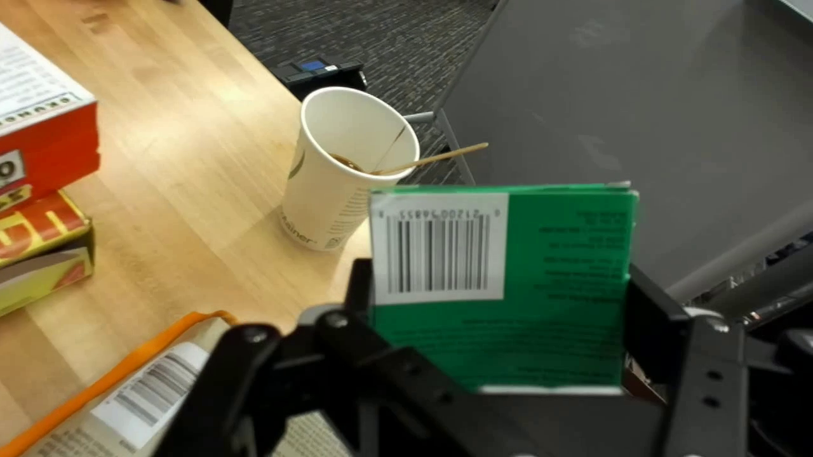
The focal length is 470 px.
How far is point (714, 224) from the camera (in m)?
1.029
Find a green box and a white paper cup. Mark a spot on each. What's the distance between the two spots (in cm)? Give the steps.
Green box: at (565, 254), depth ≈ 14.8 cm
White paper cup: at (324, 197), depth ≈ 32.0 cm
Difference across the image ≈ 11.1 cm
Depth difference = 32.0 − 14.8 = 17.2 cm
Distance = √(difference across the image² + depth difference²) = √(11.1² + 17.2²) = 20.5 cm
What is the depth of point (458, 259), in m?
0.150
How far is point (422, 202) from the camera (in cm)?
14.4
